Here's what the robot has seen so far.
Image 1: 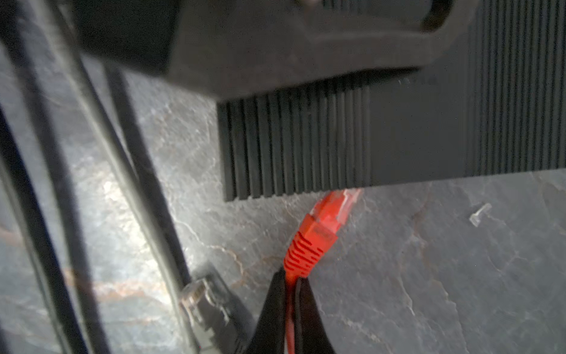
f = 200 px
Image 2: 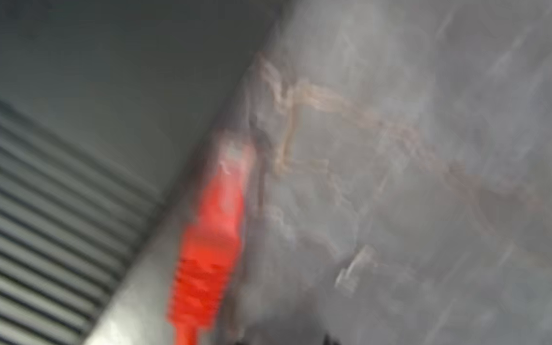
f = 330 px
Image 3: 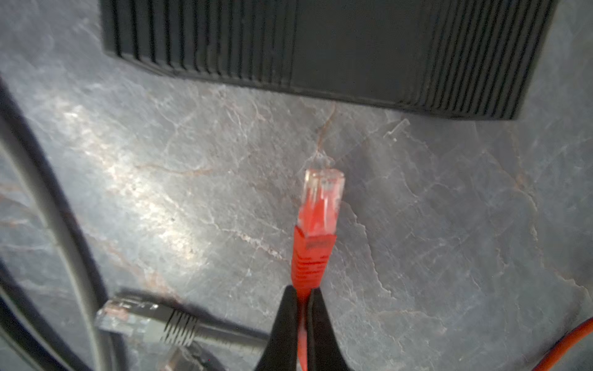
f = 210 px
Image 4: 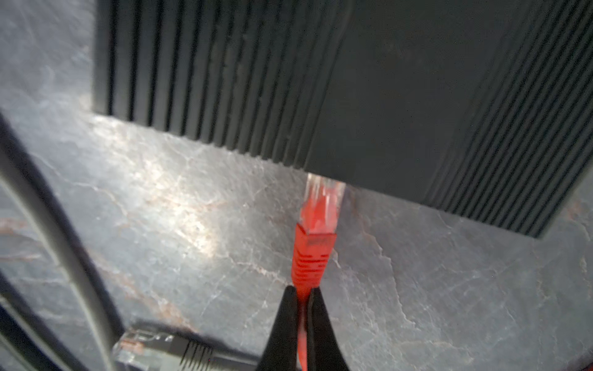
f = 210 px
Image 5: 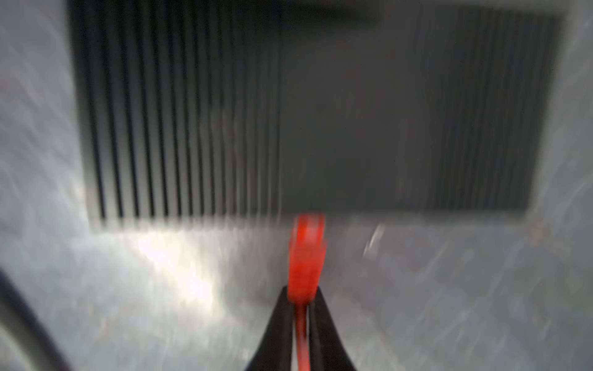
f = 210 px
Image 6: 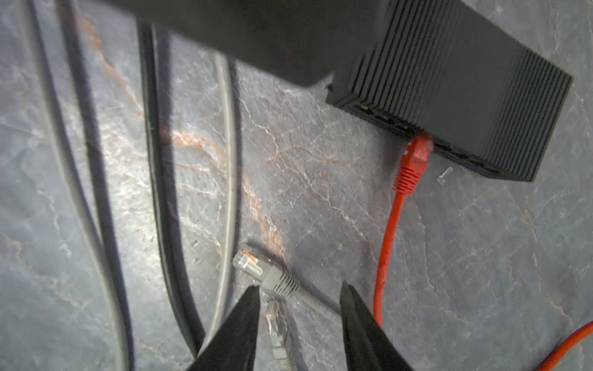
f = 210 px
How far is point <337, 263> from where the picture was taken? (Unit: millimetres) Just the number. 143
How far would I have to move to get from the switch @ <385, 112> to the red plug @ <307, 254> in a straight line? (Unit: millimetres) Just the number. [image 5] 64
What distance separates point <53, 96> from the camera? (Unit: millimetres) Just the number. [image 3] 78
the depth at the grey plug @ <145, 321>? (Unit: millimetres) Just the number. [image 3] 99
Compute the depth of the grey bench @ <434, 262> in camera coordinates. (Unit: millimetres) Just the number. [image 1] 109
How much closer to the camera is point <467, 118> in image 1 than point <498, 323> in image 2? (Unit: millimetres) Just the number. 36
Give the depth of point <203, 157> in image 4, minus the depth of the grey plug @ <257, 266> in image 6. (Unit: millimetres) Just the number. -42
